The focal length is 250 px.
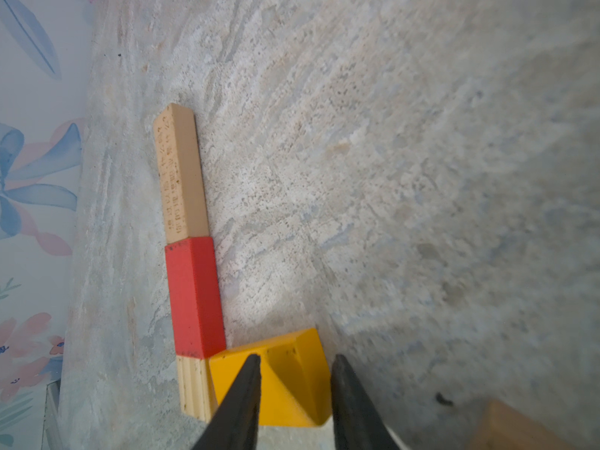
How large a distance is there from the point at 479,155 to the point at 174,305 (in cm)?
15.6

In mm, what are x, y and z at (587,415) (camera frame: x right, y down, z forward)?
(69, 42, 61)

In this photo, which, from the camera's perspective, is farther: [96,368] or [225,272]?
[96,368]

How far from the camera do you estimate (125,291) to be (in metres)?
0.226

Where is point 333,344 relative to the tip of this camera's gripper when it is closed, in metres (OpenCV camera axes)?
(0.014, -0.006, 0.006)

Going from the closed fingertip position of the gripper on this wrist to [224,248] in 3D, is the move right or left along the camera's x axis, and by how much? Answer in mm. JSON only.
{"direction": "left", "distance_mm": 42}

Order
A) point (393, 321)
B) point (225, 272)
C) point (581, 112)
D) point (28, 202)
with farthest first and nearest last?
point (28, 202) > point (225, 272) > point (393, 321) > point (581, 112)

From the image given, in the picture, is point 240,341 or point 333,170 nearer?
point 333,170

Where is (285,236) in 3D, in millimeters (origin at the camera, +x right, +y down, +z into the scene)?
(-7, 5, 116)

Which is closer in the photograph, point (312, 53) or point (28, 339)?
point (312, 53)

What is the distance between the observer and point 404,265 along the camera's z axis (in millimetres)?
85

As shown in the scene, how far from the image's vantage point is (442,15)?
78 millimetres

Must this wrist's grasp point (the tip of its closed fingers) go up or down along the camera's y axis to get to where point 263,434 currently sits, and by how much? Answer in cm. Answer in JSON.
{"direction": "down", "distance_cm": 4.6}

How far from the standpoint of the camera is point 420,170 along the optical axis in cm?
8.2

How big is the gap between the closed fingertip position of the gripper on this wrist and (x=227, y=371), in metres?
0.041

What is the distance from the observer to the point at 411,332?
8.4cm

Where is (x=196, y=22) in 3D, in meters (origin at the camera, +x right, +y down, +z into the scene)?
(-0.065, -0.118, 0.157)

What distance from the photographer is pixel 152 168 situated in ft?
0.635

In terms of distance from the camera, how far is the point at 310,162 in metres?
0.108

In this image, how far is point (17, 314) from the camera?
14.32 inches

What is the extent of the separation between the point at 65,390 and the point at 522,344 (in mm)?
531

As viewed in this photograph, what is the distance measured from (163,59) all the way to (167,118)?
6.8 cm

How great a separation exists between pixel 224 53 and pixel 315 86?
7.0cm

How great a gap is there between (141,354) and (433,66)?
0.851 feet

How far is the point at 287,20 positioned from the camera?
115mm

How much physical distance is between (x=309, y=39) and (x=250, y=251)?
0.094 meters

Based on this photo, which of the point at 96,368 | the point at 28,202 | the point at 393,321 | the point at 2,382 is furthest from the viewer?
the point at 2,382
